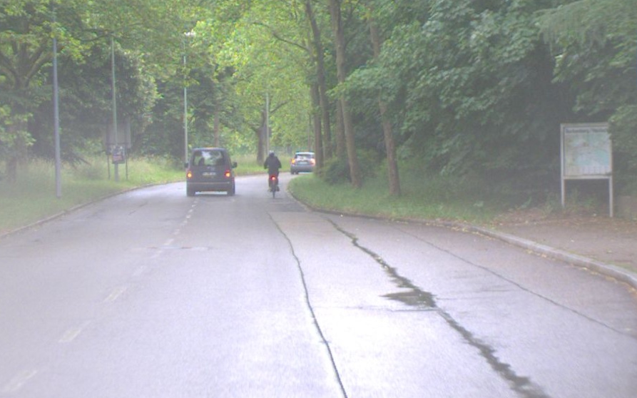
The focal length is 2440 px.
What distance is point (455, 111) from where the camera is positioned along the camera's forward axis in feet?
196

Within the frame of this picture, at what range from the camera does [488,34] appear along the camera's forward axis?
51071 millimetres

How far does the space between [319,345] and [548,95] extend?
3209cm

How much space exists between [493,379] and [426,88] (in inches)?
1685

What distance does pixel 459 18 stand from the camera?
51.9 metres

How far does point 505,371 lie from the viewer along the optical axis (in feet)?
58.6

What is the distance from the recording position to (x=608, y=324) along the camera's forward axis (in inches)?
878

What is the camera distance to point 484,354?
63.8 ft

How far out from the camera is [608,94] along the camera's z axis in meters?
44.1

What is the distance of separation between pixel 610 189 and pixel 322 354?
32.5 metres

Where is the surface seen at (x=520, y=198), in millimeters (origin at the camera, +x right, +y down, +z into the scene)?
(4485, -2, 54331)

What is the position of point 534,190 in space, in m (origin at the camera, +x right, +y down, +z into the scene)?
(4.85, -0.19, 54.78)

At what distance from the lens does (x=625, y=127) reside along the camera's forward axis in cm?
4947

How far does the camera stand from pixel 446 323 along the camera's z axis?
23.0 m

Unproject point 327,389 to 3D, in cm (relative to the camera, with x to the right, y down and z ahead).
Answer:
(6, 127, 1642)

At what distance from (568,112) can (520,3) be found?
8.99 ft

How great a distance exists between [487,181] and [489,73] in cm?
1066

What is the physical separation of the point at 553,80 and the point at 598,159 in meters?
1.87
